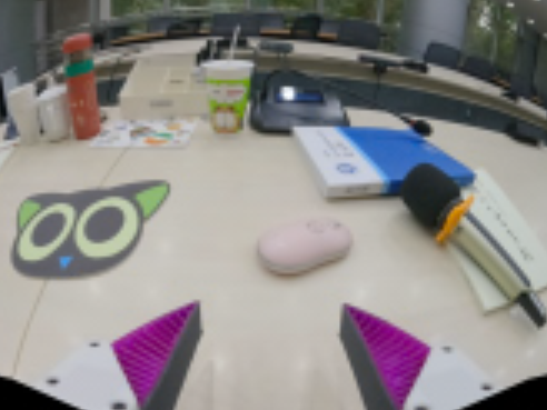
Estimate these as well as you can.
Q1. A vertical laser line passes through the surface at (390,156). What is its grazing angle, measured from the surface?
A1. 86 deg

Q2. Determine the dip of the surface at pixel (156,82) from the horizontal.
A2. 29 deg

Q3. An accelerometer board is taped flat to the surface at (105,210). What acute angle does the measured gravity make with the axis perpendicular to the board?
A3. 0 deg

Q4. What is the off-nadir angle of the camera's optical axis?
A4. 52 deg

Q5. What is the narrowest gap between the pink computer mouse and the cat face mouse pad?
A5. 137 millimeters

